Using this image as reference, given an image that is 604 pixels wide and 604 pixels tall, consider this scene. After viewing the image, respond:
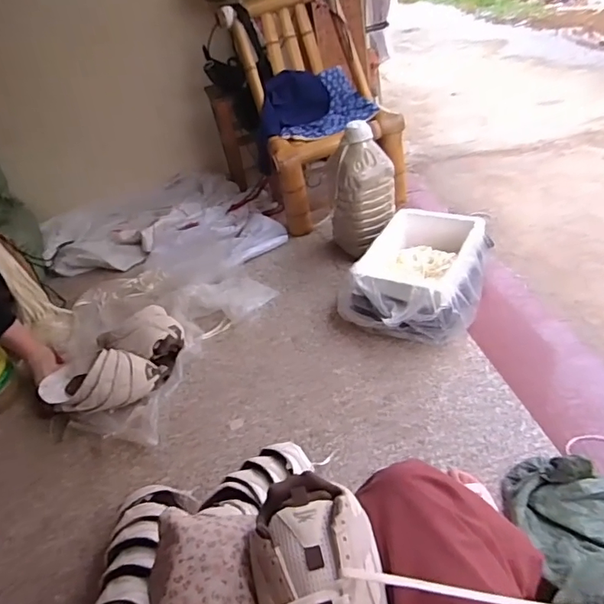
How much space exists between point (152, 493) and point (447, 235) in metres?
1.052

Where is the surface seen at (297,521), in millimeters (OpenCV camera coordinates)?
(-5, 210, 461)

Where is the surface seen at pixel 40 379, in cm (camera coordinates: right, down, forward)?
(-71.2, 21.2, 129.9)

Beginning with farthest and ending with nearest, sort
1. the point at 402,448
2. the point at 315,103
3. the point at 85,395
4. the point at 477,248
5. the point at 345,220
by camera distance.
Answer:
the point at 315,103, the point at 345,220, the point at 477,248, the point at 85,395, the point at 402,448

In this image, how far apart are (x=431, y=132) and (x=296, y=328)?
1.498 meters

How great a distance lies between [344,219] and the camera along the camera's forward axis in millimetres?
1510

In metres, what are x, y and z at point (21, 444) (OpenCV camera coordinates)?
(-0.700, 0.356, 1.188)

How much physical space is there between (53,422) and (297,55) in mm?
1436

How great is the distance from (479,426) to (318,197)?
3.473ft

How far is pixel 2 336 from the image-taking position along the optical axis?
1223mm

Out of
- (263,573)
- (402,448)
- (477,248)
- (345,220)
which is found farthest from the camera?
(345,220)

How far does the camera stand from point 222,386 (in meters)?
1.241

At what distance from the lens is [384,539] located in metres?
0.480

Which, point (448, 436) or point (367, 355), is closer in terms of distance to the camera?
point (448, 436)

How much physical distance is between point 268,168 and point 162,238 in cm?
47.0

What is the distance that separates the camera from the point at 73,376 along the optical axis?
1259 millimetres

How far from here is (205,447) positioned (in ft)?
3.649

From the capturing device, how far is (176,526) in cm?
50.7

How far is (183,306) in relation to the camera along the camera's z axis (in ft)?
4.571

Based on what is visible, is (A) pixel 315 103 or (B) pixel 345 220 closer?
(B) pixel 345 220

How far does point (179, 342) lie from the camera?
128.7 cm

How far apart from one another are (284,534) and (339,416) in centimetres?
67.3

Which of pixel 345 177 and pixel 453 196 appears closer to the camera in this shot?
pixel 345 177
